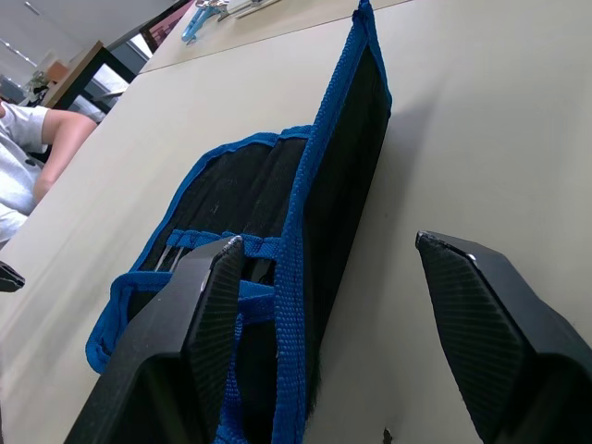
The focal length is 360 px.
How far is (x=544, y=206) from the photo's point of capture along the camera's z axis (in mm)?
109

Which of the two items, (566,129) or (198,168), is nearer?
(566,129)

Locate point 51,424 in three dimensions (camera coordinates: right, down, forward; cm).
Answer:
(-15.3, 12.9, 22.5)

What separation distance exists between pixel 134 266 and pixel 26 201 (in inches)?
31.65

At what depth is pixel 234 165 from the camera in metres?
0.233

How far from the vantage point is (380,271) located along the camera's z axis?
0.133 m

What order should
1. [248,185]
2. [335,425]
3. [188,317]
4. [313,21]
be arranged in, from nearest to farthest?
[188,317] → [335,425] → [248,185] → [313,21]

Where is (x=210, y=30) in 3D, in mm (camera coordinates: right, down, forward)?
(-116, -255, 490)

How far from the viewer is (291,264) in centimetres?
11.9

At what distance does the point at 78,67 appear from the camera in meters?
1.159

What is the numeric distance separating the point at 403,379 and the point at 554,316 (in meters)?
0.054

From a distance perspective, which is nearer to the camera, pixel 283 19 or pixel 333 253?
pixel 333 253

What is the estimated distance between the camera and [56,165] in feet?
2.773

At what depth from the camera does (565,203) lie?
4.16 inches

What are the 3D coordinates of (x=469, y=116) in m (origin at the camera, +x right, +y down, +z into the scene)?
(0.071, -0.042, 0.147)

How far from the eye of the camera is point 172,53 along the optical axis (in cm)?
55.6

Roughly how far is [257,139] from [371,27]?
0.347ft

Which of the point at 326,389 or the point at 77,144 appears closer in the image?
the point at 326,389

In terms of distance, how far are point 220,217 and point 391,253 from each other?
11.1 centimetres

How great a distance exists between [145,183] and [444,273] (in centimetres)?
30.3

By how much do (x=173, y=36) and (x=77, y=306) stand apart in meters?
0.514

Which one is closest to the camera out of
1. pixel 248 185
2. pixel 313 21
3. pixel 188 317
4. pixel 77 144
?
pixel 188 317

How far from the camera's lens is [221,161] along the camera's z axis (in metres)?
0.245
